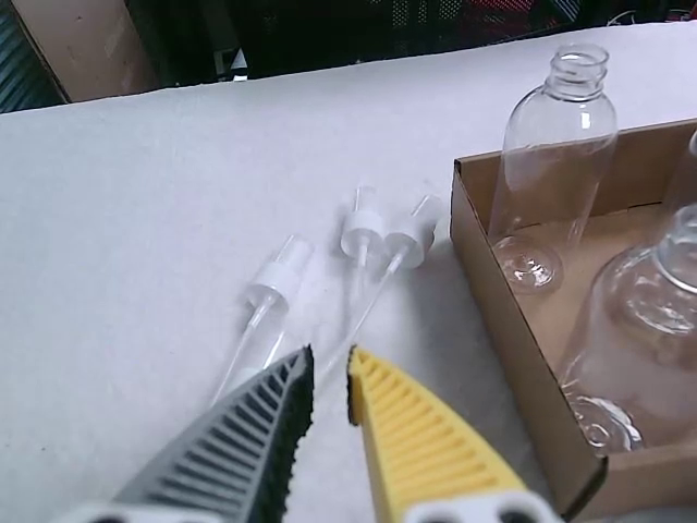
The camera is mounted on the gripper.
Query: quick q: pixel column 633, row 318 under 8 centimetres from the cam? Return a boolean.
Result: False
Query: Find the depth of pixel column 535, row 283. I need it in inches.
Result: 9.6 inches.
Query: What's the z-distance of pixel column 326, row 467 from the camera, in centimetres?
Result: 19.7 centimetres.
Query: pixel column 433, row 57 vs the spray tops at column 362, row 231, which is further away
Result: Pixel column 433, row 57.
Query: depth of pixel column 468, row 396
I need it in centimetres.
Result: 21.2 centimetres.
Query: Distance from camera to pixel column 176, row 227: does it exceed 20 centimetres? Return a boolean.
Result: True
